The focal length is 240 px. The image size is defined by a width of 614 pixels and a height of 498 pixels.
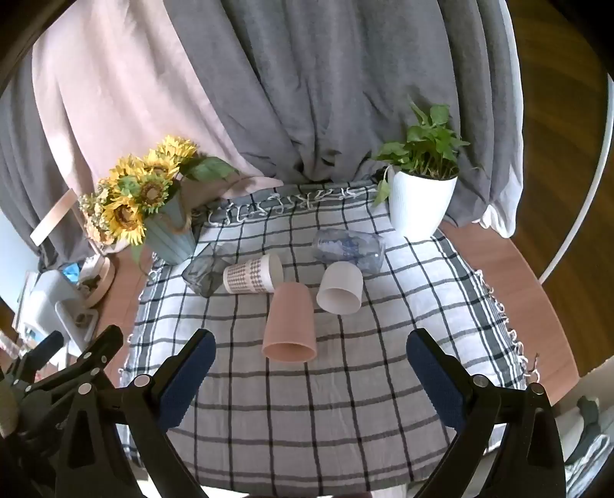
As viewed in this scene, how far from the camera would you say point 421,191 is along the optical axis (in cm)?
36.3

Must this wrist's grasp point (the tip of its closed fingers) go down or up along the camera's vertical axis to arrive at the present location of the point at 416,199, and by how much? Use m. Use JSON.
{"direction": "up", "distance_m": 0.150}

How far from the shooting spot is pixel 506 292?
1.135ft

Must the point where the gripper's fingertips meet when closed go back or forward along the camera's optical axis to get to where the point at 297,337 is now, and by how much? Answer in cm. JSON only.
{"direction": "forward", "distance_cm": 15.4}

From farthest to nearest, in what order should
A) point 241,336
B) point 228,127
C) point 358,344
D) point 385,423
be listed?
point 228,127
point 241,336
point 358,344
point 385,423

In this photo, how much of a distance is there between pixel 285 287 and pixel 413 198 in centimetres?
27.2

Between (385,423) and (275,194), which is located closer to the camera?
(385,423)

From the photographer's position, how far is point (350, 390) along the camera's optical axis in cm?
28.8

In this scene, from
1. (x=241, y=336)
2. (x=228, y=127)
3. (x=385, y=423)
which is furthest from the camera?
(x=228, y=127)

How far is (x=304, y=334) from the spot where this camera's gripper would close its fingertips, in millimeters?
171

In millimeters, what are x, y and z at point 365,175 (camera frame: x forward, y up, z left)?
(555, 221, -138)

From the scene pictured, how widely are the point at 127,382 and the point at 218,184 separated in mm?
508

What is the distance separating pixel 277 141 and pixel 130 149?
0.362m

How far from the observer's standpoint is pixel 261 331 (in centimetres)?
36.4

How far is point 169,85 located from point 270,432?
655 mm

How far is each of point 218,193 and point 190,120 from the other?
219 mm

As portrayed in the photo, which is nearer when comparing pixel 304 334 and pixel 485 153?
pixel 304 334

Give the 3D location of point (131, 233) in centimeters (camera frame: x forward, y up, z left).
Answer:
(33.1, 5.4, 31.9)

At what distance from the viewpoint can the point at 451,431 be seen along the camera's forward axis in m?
0.216

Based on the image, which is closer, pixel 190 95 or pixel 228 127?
pixel 190 95

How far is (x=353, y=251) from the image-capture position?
1.261 ft

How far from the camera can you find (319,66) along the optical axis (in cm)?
33.6

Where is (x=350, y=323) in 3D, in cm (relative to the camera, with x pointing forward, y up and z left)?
(35.9, -9.4, -6.3)

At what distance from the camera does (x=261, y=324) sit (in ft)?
1.224

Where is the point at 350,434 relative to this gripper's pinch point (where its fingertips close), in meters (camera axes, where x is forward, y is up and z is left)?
(0.116, -0.185, -0.050)

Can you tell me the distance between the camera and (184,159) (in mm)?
381

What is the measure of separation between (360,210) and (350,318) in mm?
284
